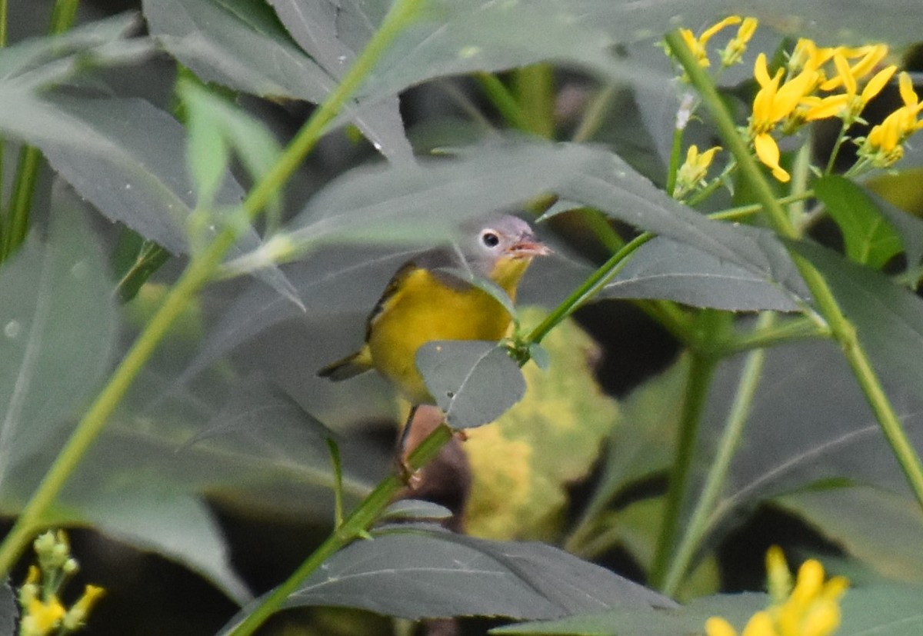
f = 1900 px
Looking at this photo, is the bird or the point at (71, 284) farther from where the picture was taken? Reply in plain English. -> Comparing the point at (71, 284) and the bird, the more distant object is the bird.
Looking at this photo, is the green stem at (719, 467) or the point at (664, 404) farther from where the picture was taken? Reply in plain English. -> Comparing the point at (664, 404) and the green stem at (719, 467), the more distant object is the point at (664, 404).
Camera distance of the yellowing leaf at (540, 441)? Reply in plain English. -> The distance from the camera to the yellowing leaf at (540, 441) is 823 mm.
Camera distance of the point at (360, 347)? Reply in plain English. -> The point at (360, 347) is at a depth of 821 mm.
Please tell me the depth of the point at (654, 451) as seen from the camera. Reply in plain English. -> The distance from the camera to the point at (654, 451) is 859 mm.
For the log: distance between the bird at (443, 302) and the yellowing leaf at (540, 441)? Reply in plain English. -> A straight line from the bird at (443, 302) to the yellowing leaf at (540, 441) would be 77 mm long.
